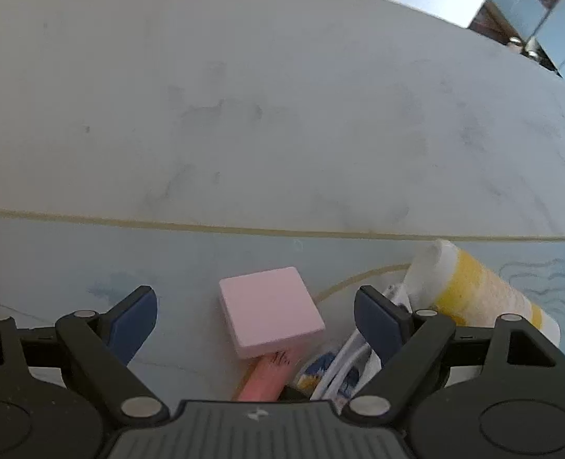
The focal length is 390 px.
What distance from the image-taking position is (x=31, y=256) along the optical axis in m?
0.178

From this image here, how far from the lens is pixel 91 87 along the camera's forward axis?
232mm

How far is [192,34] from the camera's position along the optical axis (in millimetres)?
277

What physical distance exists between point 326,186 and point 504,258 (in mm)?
152

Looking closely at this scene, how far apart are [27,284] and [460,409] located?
0.656 ft

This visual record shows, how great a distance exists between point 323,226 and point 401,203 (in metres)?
0.064

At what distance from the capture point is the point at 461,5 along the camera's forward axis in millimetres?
1027

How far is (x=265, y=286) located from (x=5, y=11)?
0.330 m

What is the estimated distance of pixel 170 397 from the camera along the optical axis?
17.0 cm

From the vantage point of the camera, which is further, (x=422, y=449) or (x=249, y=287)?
(x=249, y=287)

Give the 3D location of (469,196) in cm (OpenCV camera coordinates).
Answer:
(14.6, -2.4, 27.8)

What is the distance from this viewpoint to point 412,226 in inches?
9.87

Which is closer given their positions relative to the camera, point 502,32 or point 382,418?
point 382,418

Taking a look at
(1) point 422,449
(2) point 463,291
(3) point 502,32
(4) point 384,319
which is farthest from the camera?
(3) point 502,32

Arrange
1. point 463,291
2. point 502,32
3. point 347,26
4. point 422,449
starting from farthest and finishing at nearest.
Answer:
point 502,32, point 347,26, point 463,291, point 422,449

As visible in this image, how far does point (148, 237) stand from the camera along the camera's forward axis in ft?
0.662

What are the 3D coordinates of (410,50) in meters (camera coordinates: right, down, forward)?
(0.131, -0.176, 0.344)

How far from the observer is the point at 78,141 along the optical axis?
0.213 m

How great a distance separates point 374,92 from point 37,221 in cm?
26.4

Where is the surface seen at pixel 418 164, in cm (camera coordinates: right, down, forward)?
(10.3, -4.7, 27.7)

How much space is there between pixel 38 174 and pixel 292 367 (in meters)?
0.179

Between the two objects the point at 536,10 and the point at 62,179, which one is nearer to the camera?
the point at 62,179

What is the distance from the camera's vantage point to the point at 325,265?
223 mm
